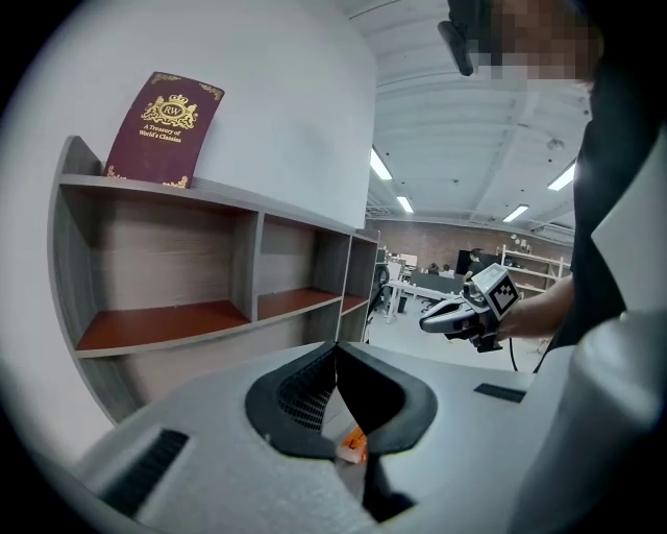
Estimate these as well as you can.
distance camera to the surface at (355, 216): 759 mm
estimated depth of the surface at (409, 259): 4742 mm
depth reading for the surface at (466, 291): 265 mm
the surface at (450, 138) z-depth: 1506 mm
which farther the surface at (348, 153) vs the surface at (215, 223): the surface at (348, 153)
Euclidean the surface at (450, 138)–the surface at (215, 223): 2761 mm
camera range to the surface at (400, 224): 4900 mm
